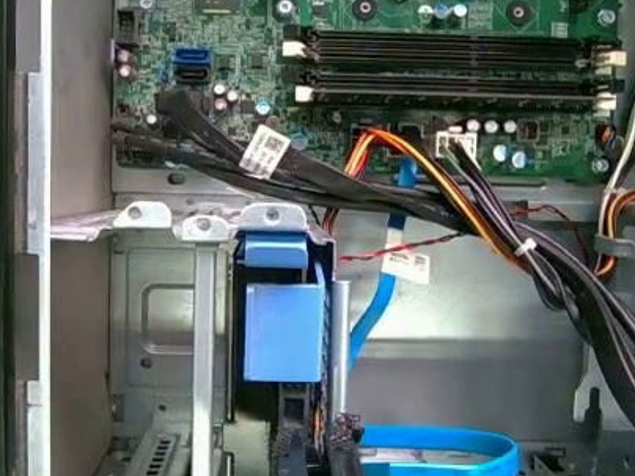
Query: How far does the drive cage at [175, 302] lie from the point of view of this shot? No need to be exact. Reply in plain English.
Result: I'd say 32 centimeters.
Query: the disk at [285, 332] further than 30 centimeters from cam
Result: no
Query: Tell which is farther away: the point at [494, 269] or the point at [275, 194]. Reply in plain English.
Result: the point at [494, 269]
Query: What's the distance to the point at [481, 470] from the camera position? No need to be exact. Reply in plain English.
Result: About 17 centimeters.
